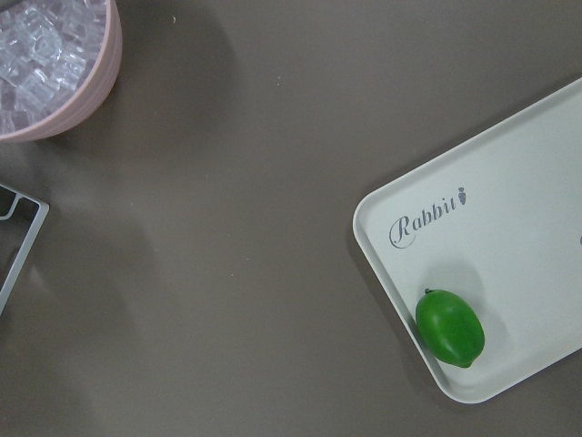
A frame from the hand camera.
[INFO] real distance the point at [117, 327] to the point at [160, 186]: 0.144 meters
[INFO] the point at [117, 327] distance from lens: 0.414 meters
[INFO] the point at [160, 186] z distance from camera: 0.419 meters
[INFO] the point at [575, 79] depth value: 0.415 meters
